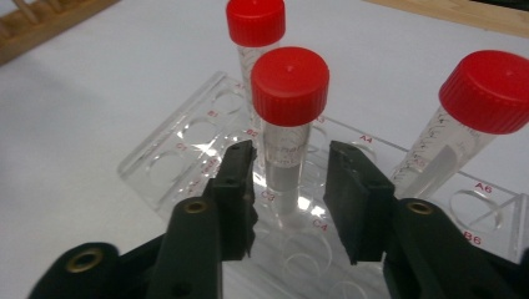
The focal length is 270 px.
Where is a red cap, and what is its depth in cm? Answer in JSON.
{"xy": [483, 92], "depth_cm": 6.3}
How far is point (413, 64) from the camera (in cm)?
25.6
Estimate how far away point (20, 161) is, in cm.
21.8
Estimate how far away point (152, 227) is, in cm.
18.0
